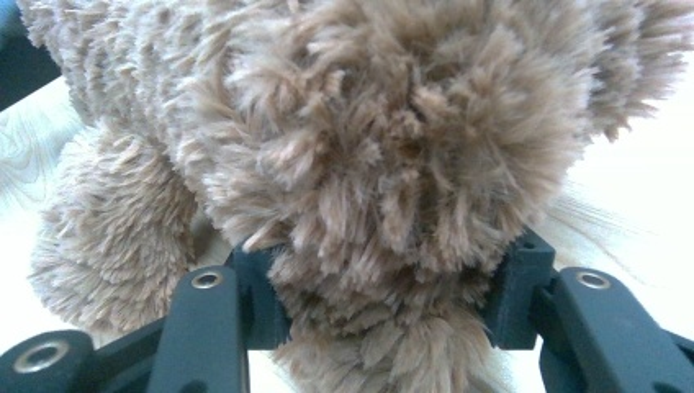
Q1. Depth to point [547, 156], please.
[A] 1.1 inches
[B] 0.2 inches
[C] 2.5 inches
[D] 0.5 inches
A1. C

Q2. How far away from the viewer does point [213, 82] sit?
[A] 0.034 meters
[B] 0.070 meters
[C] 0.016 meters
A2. B

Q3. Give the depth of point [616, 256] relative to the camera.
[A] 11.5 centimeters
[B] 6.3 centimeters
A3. A

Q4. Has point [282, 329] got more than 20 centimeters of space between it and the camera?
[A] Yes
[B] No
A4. B

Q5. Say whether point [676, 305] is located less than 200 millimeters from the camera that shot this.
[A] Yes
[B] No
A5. A

